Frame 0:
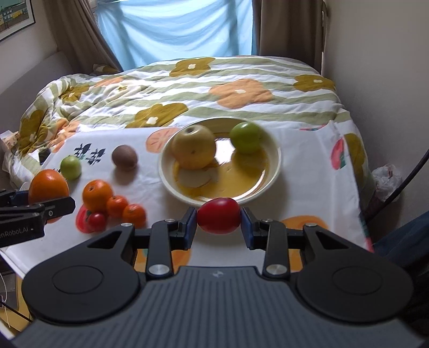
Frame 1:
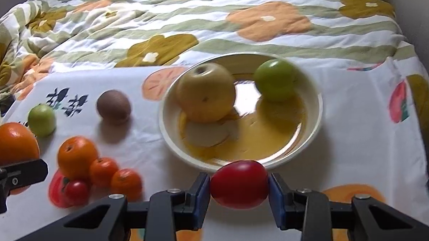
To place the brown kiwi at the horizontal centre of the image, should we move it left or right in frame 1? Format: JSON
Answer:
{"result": "right"}
